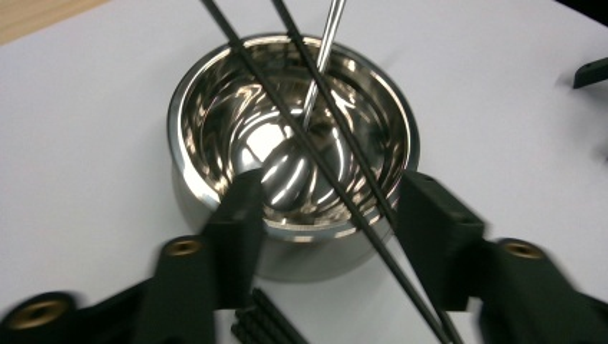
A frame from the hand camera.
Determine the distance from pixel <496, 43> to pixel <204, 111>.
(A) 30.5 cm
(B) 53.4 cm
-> A
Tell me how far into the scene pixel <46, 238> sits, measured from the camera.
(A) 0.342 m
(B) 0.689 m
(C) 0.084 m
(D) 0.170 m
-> D
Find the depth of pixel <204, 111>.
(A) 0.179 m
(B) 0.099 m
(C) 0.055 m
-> A
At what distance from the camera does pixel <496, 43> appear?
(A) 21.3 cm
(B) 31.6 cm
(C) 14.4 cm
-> B
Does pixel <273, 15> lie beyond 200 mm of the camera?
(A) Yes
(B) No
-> A
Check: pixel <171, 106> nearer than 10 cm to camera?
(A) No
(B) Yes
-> A
